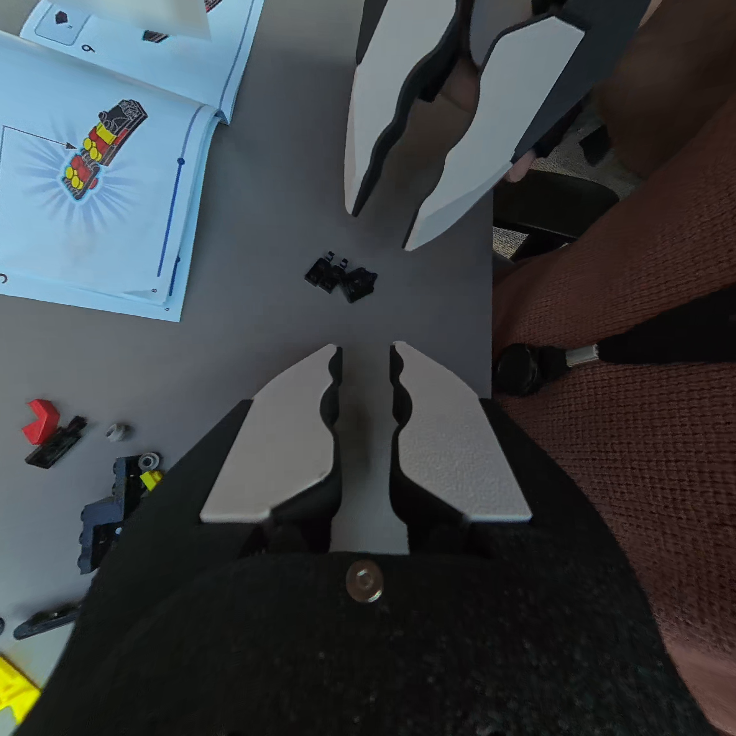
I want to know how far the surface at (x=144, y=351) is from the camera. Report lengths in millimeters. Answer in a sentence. The estimated depth of the surface at (x=144, y=351) from the camera is 148 mm.
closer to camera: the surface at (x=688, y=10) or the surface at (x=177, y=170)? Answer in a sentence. Of the surface at (x=688, y=10) and the surface at (x=177, y=170), the shallower in depth is the surface at (x=177, y=170).
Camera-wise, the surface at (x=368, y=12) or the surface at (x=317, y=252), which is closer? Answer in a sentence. In the depth comparison of the surface at (x=368, y=12) and the surface at (x=317, y=252), the closer one is the surface at (x=368, y=12).
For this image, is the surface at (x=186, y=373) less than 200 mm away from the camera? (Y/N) Y
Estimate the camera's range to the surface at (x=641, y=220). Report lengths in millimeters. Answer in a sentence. The surface at (x=641, y=220) has a depth from the camera of 164 mm.
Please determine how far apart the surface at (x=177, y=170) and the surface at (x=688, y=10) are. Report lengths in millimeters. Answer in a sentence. Between the surface at (x=177, y=170) and the surface at (x=688, y=10), the distance is 296 mm.
